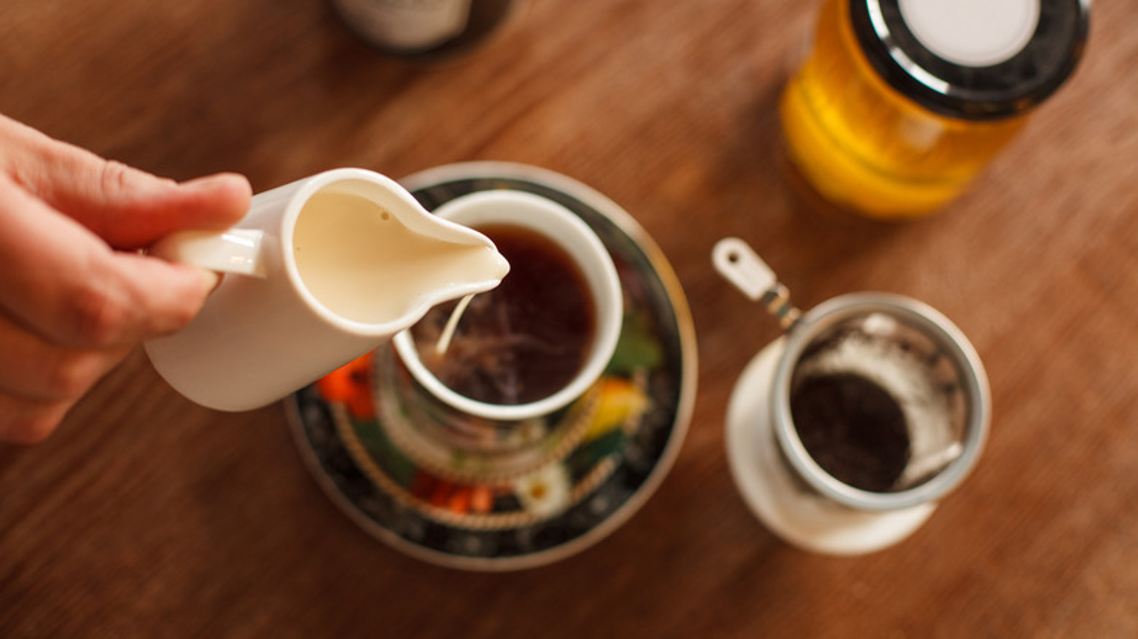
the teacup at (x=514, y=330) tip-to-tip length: 0.09 m
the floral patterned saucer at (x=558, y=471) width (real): 0.15 m
